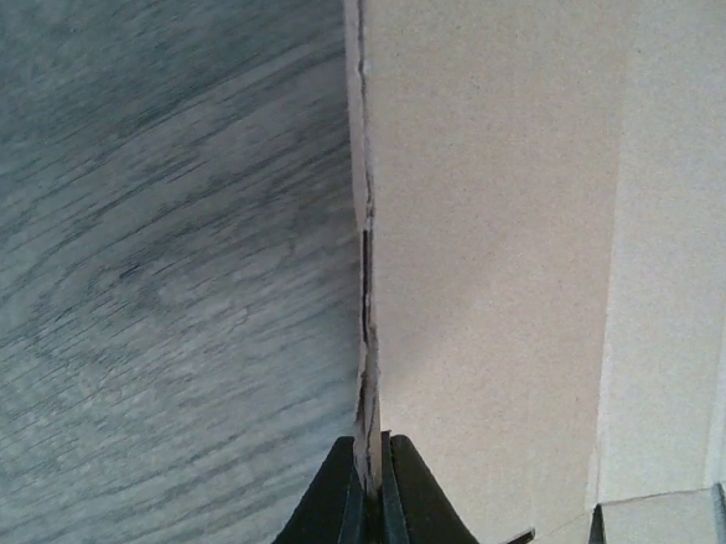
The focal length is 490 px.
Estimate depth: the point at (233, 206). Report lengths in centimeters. 15.5 centimeters
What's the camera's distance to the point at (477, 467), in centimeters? 16.1 centimeters
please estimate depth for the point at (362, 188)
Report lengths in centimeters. 15.4 centimeters
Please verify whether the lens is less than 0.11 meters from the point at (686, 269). No
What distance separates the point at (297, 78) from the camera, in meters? 0.150 meters
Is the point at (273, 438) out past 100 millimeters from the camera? Yes
